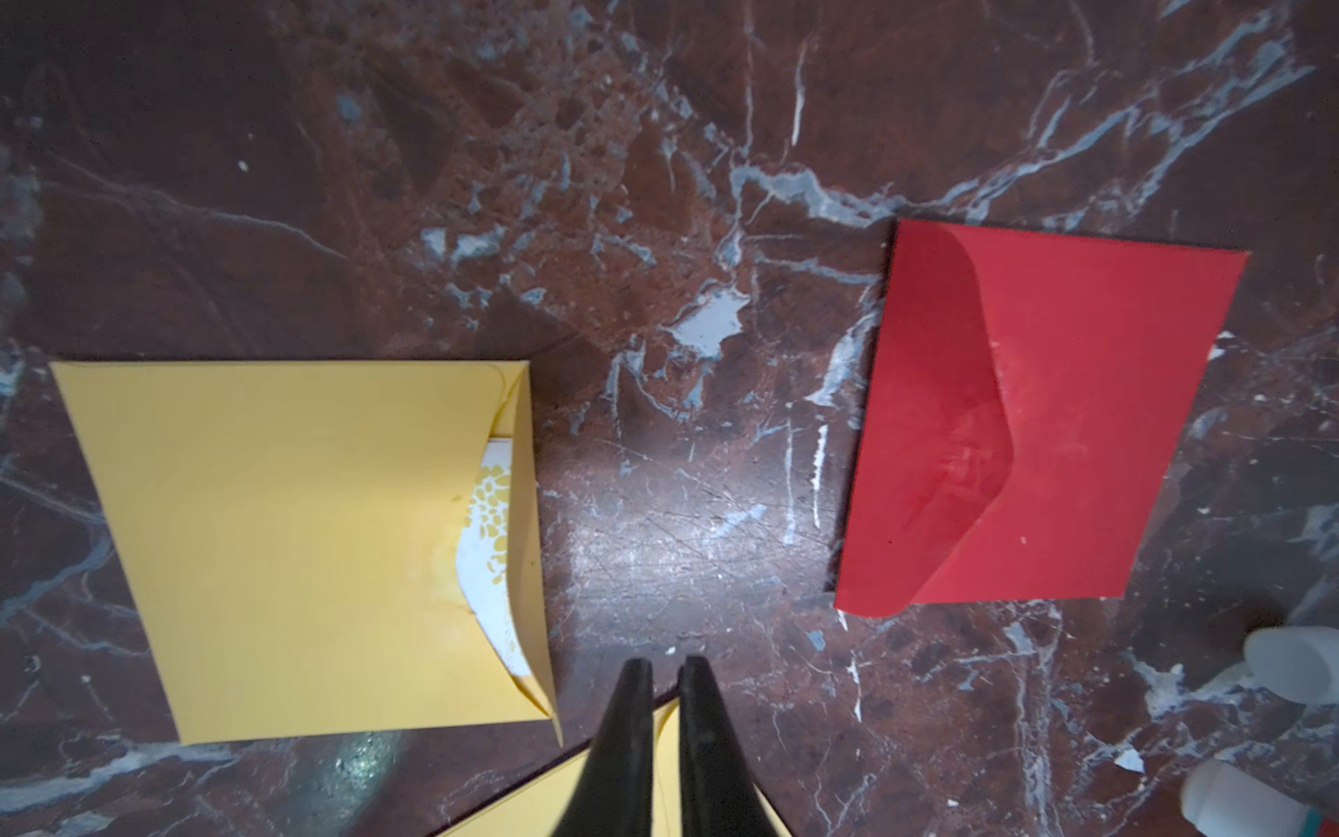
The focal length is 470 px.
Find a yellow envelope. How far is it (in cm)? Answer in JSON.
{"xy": [286, 480], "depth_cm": 12.5}
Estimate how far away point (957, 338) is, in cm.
11.7
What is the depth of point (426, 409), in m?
0.12
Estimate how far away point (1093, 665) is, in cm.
17.7
